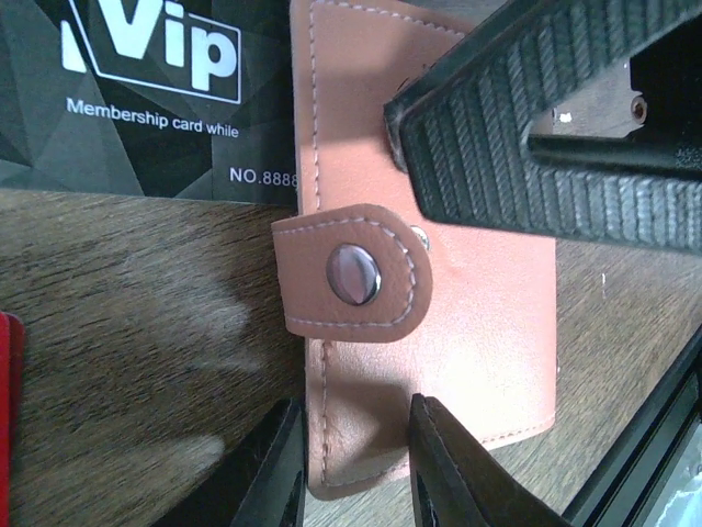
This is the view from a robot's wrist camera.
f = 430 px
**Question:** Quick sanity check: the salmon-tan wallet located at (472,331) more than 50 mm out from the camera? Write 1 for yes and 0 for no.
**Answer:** 1

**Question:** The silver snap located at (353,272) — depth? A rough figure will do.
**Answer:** 66 mm or so.

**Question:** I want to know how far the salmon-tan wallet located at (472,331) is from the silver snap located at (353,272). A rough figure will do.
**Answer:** It's about 48 mm.

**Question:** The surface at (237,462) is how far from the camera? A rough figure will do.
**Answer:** Looks like 64 mm.

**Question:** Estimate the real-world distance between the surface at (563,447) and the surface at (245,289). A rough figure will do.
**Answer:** My estimate is 157 mm.

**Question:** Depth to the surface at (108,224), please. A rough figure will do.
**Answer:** 75 mm, roughly.

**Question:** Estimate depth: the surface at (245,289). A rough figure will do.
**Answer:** It's 91 mm away.

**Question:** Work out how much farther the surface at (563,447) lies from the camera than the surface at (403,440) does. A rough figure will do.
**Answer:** Around 81 mm deeper.

